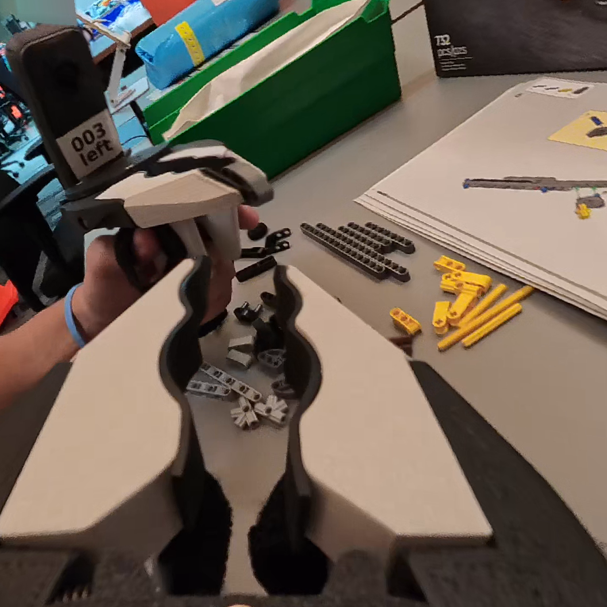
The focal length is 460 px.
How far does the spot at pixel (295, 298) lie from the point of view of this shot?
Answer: roughly 117 millimetres
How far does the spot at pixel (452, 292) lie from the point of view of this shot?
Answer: roughly 316 millimetres
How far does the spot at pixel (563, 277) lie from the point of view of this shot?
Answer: roughly 277 millimetres
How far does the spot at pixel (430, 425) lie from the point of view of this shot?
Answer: roughly 83 millimetres
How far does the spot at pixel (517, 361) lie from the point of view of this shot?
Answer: roughly 265 millimetres
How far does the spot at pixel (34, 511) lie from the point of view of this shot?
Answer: roughly 61 millimetres
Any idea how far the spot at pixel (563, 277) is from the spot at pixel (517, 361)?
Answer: roughly 55 millimetres
